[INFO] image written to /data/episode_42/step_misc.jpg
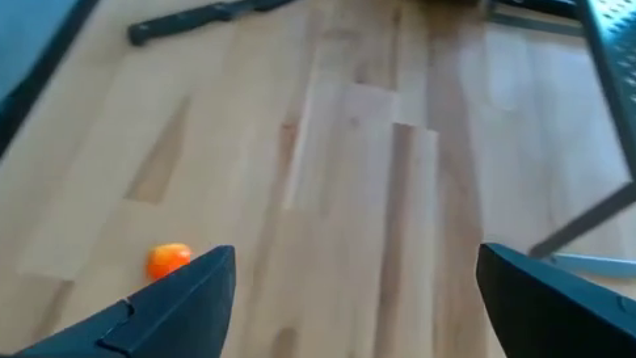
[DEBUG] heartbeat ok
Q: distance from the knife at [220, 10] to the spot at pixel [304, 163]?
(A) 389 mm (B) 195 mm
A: (B) 195 mm
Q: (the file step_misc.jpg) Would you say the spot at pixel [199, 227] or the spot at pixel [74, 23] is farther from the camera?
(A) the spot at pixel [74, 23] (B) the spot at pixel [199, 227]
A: (A) the spot at pixel [74, 23]
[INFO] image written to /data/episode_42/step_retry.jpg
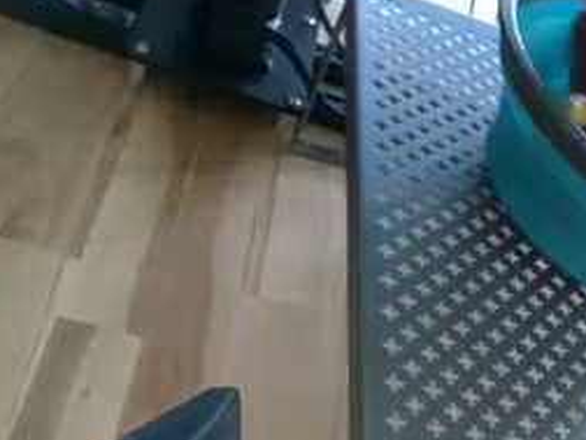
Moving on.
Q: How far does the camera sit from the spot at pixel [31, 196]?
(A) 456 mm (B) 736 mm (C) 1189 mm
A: (A) 456 mm
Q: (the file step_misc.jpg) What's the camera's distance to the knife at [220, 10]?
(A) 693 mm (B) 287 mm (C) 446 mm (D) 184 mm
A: (C) 446 mm
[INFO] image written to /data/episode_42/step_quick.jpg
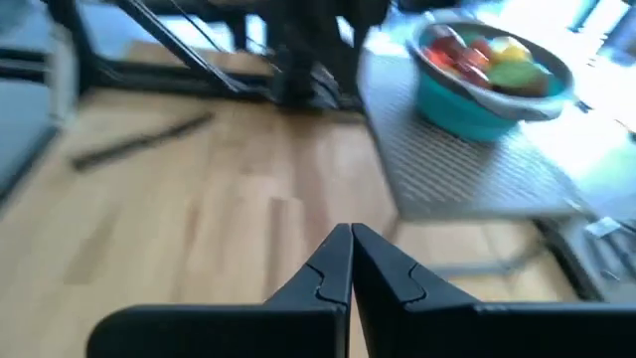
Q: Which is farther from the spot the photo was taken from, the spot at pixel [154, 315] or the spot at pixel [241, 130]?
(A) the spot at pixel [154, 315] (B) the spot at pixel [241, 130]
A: (B) the spot at pixel [241, 130]
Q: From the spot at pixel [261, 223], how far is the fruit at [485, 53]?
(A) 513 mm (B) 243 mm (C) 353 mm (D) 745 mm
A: (C) 353 mm
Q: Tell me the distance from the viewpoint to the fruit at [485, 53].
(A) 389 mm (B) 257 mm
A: (A) 389 mm
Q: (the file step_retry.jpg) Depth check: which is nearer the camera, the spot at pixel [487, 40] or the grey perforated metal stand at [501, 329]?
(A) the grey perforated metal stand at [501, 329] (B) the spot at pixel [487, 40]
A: (A) the grey perforated metal stand at [501, 329]
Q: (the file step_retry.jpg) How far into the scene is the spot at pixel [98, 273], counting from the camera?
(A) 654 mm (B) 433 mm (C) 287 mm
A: (B) 433 mm
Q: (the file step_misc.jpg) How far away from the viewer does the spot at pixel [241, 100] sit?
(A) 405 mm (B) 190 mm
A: (A) 405 mm
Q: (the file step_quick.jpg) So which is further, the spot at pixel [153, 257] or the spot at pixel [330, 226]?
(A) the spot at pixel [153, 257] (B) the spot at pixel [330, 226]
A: (B) the spot at pixel [330, 226]
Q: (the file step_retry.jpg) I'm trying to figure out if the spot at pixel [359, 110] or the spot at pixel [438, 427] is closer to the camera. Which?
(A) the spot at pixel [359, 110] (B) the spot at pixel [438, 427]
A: (B) the spot at pixel [438, 427]
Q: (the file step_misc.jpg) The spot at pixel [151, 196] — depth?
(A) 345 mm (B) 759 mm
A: (A) 345 mm
